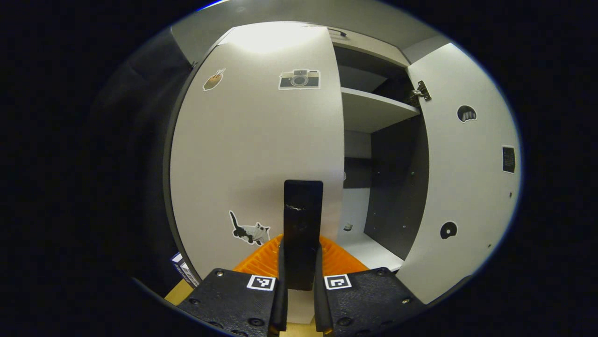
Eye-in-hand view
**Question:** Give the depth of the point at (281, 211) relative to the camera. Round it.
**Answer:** roughly 0.16 metres

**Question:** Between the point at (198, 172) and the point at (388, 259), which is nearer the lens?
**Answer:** the point at (198, 172)

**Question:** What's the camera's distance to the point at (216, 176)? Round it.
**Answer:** roughly 0.17 metres

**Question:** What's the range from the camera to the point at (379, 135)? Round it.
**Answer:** roughly 0.44 metres

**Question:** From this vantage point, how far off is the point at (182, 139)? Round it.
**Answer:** roughly 0.17 metres

